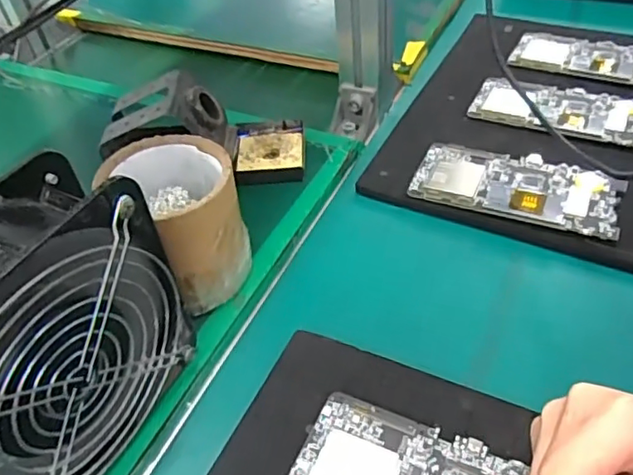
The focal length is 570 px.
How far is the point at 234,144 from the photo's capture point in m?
0.494

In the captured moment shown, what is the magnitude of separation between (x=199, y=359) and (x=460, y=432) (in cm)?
16.3

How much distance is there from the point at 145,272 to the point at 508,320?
0.825ft

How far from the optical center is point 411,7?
0.669 metres

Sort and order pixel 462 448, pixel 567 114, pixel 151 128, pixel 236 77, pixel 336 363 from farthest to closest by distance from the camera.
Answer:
pixel 236 77 → pixel 567 114 → pixel 151 128 → pixel 336 363 → pixel 462 448

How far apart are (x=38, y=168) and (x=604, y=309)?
359 millimetres

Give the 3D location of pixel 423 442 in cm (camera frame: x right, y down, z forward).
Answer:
(5.9, 11.2, 31.3)

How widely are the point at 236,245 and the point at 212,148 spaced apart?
66 mm

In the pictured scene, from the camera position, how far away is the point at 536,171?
45.4 centimetres

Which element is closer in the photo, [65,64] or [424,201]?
[424,201]

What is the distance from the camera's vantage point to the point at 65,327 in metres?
0.254

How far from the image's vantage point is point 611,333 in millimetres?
380

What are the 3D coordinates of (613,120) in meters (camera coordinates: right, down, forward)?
(0.256, -0.101, 0.489)

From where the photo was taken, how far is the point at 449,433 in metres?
0.315

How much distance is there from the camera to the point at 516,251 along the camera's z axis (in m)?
0.424

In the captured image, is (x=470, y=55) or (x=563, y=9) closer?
(x=470, y=55)

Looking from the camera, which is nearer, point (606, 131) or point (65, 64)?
point (606, 131)

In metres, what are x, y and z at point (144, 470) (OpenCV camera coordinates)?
(-0.099, 0.134, 0.330)

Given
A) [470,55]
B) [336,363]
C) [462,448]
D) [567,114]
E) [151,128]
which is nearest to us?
[462,448]

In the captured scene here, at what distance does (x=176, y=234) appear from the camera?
1.091ft

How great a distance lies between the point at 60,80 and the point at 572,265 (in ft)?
1.782

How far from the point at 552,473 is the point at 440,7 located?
1.950ft

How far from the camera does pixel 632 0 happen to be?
2.178ft
